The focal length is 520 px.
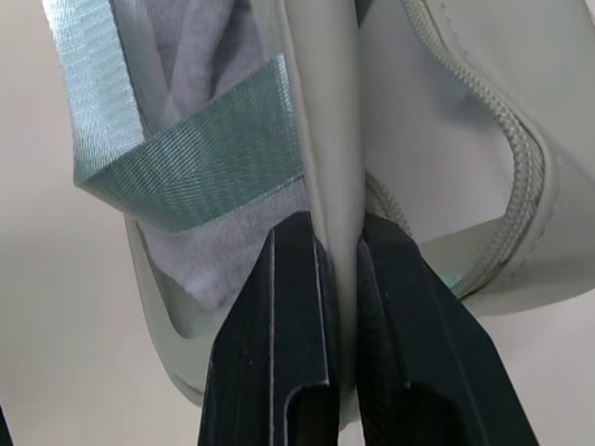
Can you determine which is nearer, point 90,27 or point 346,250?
point 346,250

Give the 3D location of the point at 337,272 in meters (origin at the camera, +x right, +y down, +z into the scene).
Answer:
(0.006, 0.007, 0.078)

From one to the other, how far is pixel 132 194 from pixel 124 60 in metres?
0.041

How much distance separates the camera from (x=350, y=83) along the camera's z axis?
8.2cm

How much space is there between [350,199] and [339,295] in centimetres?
1.5

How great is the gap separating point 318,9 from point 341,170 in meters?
0.026

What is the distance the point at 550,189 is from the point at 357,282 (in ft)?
0.133

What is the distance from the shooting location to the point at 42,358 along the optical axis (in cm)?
20.2

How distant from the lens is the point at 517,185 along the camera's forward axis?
92 mm

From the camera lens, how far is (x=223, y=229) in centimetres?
14.1

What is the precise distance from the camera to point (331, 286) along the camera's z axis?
0.077 m

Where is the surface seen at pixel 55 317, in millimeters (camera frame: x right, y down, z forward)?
(-98, 38, 206)

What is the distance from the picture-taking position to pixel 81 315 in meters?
0.208

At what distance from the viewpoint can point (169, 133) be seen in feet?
0.383

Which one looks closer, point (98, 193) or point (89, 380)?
point (98, 193)

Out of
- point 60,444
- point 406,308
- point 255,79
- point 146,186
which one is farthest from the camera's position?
point 60,444

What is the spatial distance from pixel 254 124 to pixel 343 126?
28 millimetres

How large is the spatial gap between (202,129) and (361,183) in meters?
0.046

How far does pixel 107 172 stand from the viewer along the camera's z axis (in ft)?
0.416

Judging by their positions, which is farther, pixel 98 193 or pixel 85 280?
pixel 85 280

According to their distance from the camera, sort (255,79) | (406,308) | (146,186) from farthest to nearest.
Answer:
(146,186) → (255,79) → (406,308)

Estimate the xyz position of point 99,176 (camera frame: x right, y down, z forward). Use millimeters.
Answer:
(-51, -12, 129)

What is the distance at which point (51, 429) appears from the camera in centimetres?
19.9
